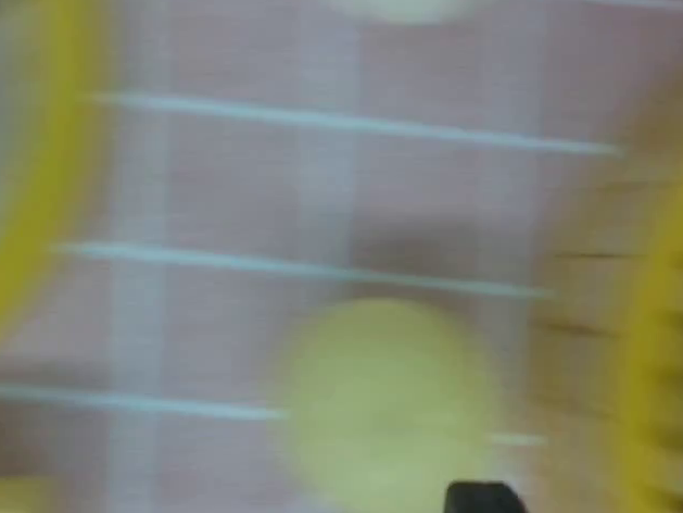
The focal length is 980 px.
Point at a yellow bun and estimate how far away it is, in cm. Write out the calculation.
Location: (392, 399)
Opposite edges: (281, 391), (492, 430)
Span in pixels = sqrt((492 - 281)^2 + (430 - 391)^2) = 215 px
Actual span: about 5.4 cm
Depth = focal length * actual span / span in pixels = 980 * 5.4 / 215 = 24.6 cm
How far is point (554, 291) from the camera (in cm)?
25.7
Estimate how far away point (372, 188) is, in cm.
25.6
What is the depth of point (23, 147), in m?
0.228
